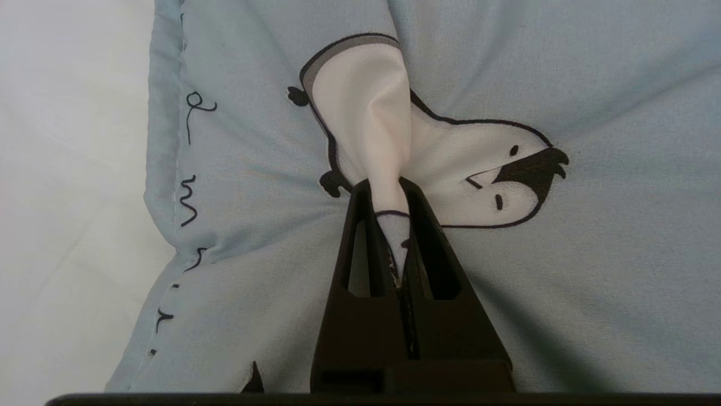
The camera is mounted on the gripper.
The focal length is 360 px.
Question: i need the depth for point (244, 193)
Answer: 14.5 centimetres

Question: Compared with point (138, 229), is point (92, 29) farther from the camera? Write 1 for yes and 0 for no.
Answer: 1

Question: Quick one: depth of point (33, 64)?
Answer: 20.3 centimetres

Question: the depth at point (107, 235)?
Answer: 18.2 centimetres

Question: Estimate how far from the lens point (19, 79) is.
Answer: 19.9 centimetres

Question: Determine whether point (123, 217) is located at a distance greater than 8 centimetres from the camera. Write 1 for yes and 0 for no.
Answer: 1

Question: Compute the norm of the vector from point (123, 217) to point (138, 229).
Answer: 1.0 centimetres

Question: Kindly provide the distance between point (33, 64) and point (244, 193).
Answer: 16.7 centimetres

